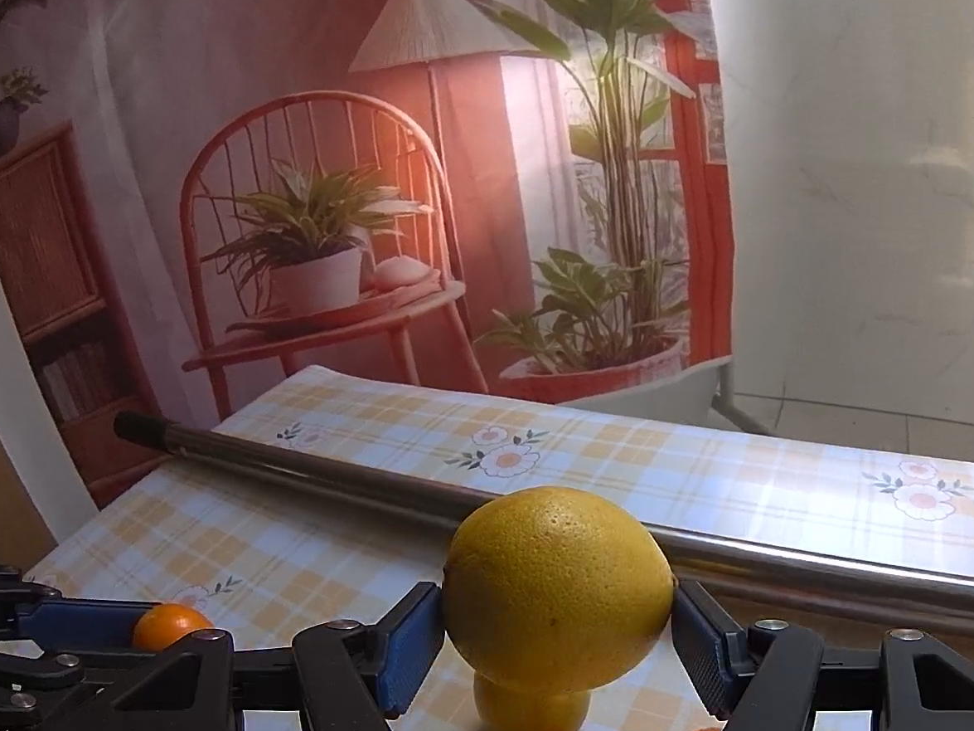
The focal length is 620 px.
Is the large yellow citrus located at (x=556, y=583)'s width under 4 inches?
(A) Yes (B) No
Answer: (A) Yes
